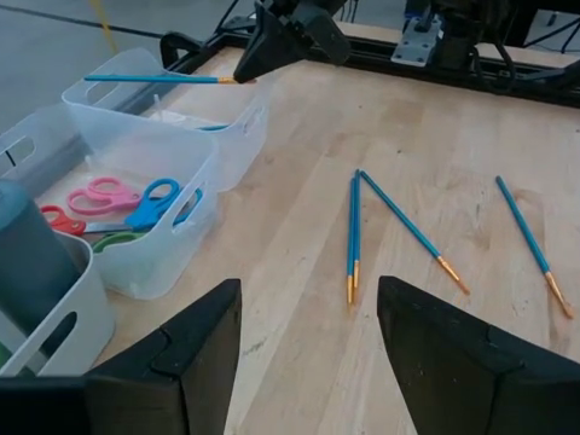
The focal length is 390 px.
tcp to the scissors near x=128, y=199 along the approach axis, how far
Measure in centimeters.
28.0
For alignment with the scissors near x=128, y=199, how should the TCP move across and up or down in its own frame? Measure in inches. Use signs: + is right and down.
-6.0, 2.3
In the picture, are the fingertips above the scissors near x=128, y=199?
no
